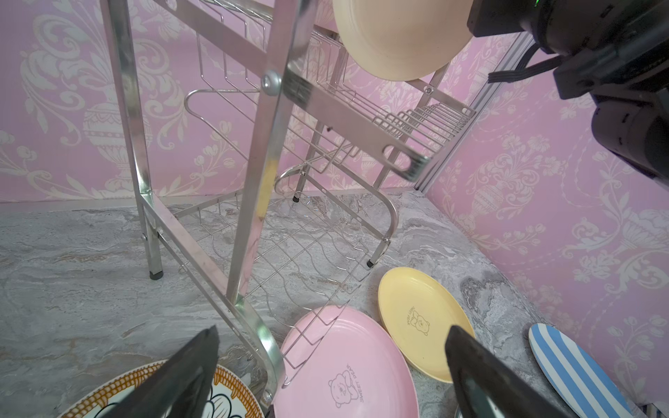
For alignment with the pink plate at (354, 379), how much vertical motion in the tool frame does the gripper need? [inches] Positive means down.
=> 10.8
So is the cream plate at (231, 401) left of the fingers, or right of them?
=> left
From where this photo was taken, how far away is the yellow plate at (419, 308)? [inches]
=> 18.7
Along the gripper's pointing direction, how far is the fingertip plane from the pink plate at (354, 379)? [inches]
=> 5.3
Could you tell me how far to the left or right the pink plate at (354, 379) is from the fingers? [inches] Positive means right.
=> 1.4
Are my fingertips within 30 inches of the dish rack at (291, 244)? True or false?
=> true
Exercise: find the lateral displacement from the fingertips to the yellow plate at (419, 308). [inches] Use signs: + is right.
=> 7.1
